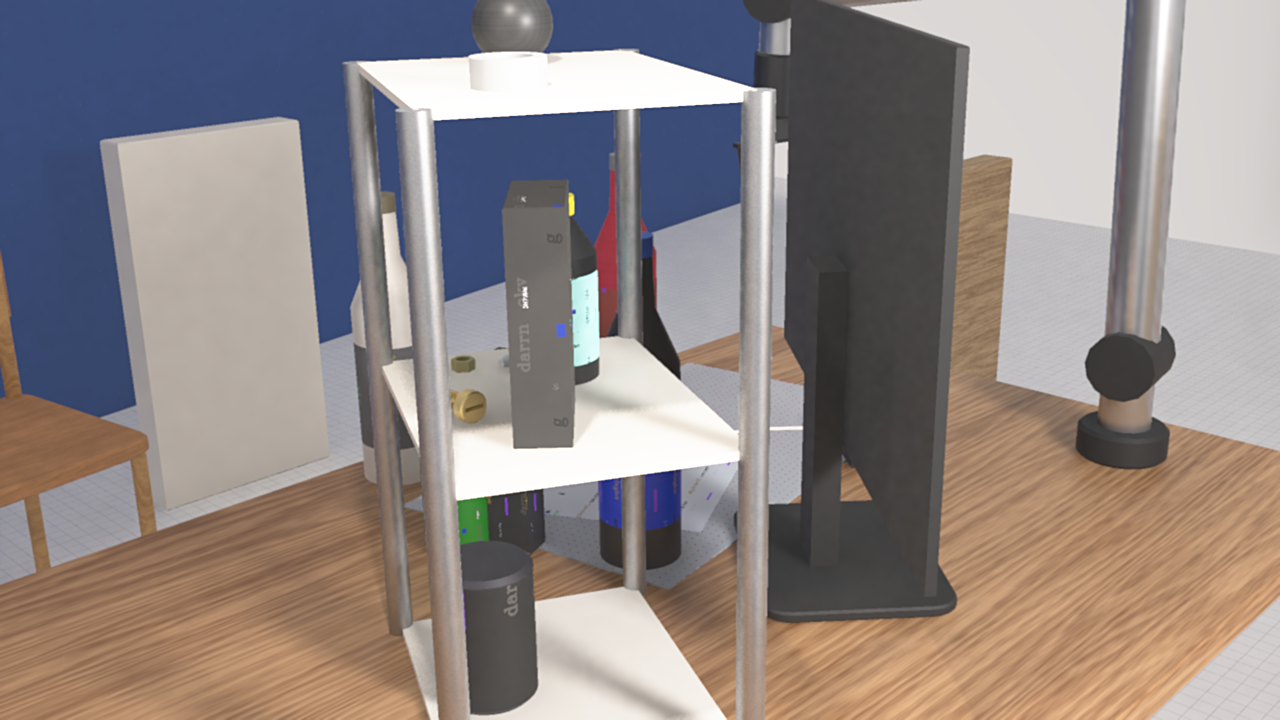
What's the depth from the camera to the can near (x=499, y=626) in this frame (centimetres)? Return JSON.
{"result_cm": 97.3}
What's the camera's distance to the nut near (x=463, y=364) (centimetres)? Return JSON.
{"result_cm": 102.7}
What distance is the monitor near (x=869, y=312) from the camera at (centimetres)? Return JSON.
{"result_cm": 105.5}
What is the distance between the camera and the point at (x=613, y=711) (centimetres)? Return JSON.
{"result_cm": 100.0}
